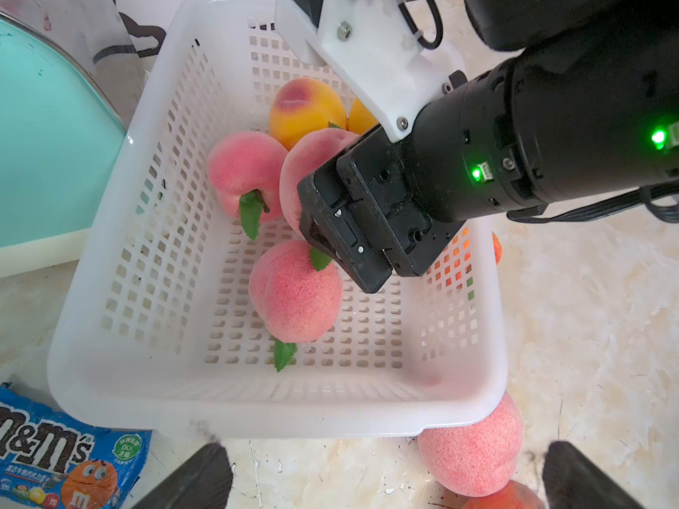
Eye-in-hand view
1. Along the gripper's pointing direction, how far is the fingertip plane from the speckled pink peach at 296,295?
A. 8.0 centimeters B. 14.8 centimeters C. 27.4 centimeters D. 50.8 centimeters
B
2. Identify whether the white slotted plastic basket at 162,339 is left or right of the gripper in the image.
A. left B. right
A
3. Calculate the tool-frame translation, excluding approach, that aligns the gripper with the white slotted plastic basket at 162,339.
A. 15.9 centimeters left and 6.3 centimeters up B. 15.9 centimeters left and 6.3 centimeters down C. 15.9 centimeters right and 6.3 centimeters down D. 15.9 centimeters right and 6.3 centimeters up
B
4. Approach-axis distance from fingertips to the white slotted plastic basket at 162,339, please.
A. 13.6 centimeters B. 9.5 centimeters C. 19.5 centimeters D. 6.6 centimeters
A
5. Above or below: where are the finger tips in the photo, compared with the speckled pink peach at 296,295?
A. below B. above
A
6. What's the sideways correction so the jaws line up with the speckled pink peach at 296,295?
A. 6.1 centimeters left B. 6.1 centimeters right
A
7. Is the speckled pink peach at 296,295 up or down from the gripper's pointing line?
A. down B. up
A
